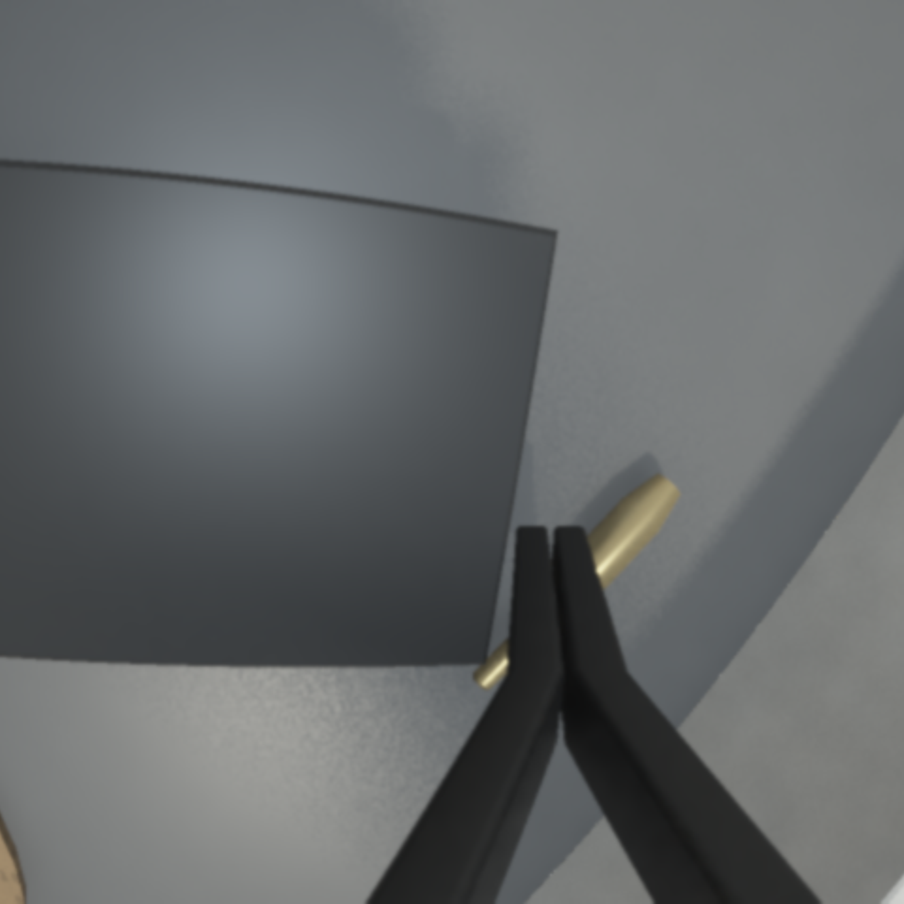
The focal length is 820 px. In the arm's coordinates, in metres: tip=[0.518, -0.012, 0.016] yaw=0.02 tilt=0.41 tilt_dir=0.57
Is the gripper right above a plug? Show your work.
Plug: pixel (609, 548)
Going straight down, the gripper lands at: (514, 534)
Offset right in the picture ≈ 0.013 m
Offset up in the picture ≈ -0.001 m
Picture right, in the arm's axes = (cos(yaw), sin(yaw)) = (cos(0.02), sin(0.02)) = (1.000, 0.020)
Picture up, in the arm's axes = (-sin(yaw), cos(yaw)) = (-0.020, 1.000)
Move = offset right · picture right + offset up · picture up = 0.013 · (1.000, 0.020) + (-0.001) · (-0.020, 1.000) = (0.013, -0.001) m
Goal = tip + move = (0.518, -0.012) + (0.013, -0.001) = (0.531, -0.013) m
Distance to move = √(0.013² + (-0.001)²) = 0.013 m
Lined up (within 0.02 m)? 0.013 < 0.02, so yes
